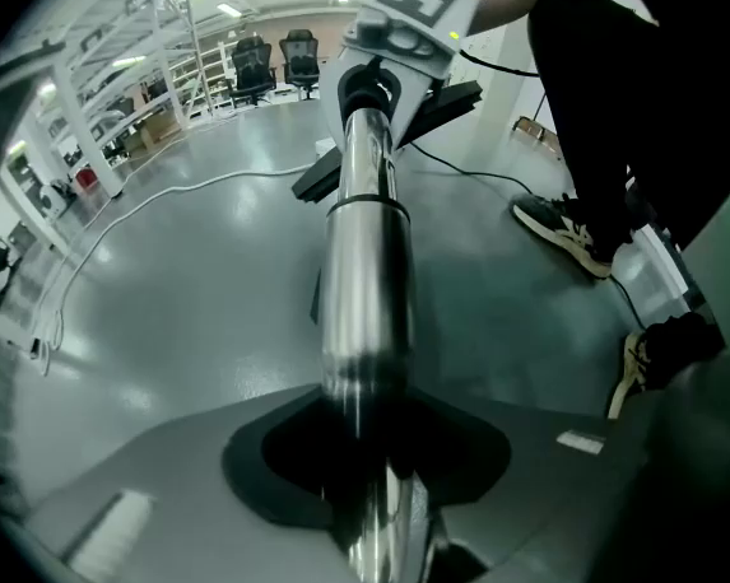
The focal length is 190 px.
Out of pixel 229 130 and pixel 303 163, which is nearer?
pixel 303 163

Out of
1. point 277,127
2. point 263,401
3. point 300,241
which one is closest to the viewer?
point 263,401

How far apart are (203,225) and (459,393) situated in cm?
47.9

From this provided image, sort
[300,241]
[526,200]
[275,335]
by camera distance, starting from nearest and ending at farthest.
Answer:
[275,335]
[300,241]
[526,200]

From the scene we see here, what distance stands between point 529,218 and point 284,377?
53.1cm

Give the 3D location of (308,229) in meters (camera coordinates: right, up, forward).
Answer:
(-0.088, 0.097, 0.287)

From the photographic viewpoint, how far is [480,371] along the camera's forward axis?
19.7cm

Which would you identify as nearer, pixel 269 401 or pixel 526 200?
pixel 269 401

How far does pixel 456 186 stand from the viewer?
0.40 m

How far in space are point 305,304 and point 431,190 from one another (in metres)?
0.36

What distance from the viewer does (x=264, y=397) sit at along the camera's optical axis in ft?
0.54

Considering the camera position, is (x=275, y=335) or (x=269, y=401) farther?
(x=275, y=335)

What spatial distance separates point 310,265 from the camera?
0.25 m

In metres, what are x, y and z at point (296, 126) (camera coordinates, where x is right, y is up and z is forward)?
(-0.281, 0.673, 0.613)

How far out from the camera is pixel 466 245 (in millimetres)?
298

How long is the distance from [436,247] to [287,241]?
0.23 m

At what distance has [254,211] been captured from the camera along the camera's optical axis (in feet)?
1.00

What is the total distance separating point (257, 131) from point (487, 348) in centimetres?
102.4

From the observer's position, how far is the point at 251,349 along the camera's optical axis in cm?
19.0

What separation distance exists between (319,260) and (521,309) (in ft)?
1.01

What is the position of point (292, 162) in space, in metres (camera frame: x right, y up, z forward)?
(-0.184, 0.328, 0.416)

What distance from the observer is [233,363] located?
0.18 meters

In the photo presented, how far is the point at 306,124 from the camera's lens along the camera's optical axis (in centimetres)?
63.4
